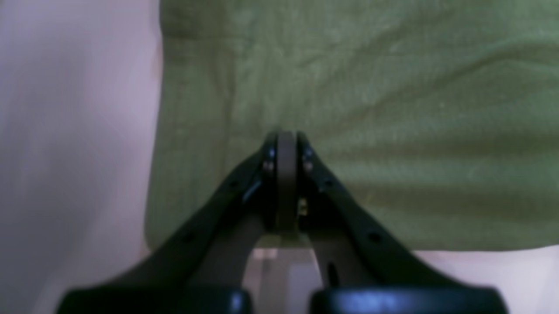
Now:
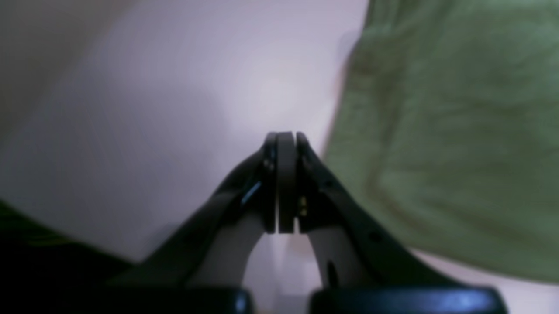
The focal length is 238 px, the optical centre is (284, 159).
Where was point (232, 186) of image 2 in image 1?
on the gripper
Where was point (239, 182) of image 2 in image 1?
on the gripper
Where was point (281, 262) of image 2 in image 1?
out of view
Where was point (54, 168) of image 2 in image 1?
out of view
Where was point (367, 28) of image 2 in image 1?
out of view
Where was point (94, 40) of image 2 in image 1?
out of view
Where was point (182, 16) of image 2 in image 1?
out of view
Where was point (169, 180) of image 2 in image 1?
out of view
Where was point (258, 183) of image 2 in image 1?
on the gripper
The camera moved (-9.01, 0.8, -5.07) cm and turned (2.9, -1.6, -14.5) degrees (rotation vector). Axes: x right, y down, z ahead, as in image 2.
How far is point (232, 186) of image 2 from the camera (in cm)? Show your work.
In image 1: it moves with the camera, so can't triangulate
Depth: about 8.2 cm
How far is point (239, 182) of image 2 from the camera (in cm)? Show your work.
In image 1: it moves with the camera, so can't triangulate
Depth: about 8.5 cm
